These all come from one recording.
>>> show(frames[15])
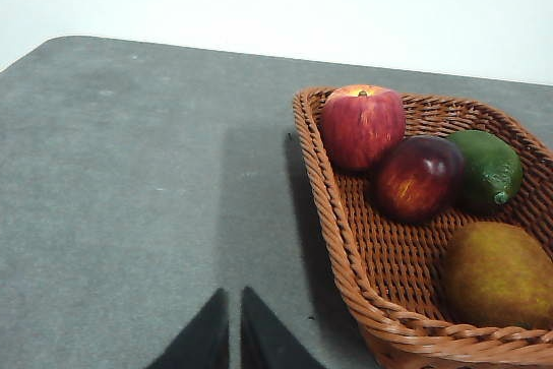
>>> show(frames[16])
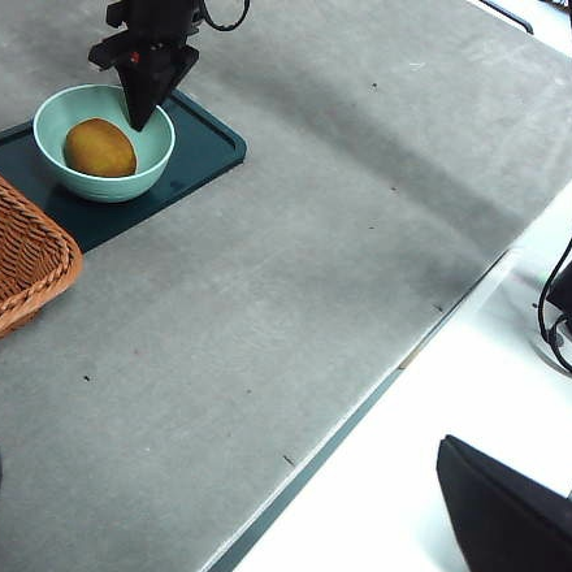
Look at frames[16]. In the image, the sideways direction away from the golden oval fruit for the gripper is right.
